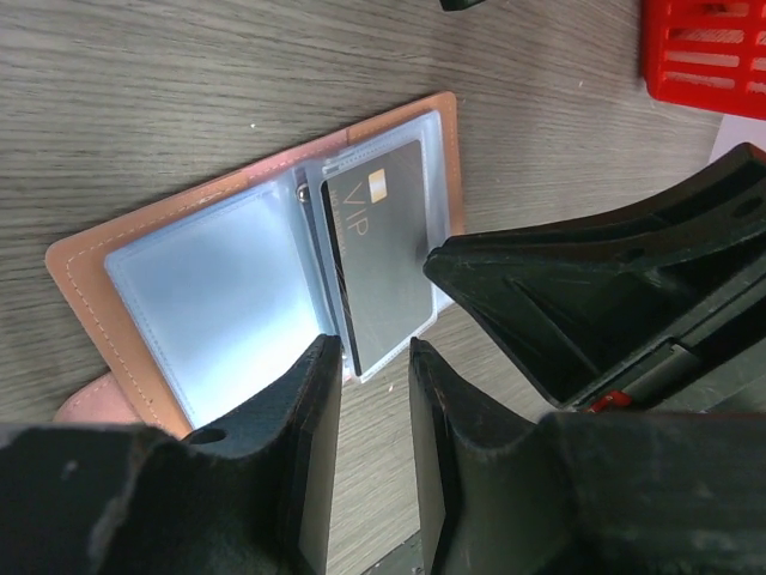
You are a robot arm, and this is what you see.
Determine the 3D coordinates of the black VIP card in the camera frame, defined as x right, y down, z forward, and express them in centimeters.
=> (-0.4, -3.3, 17.2)
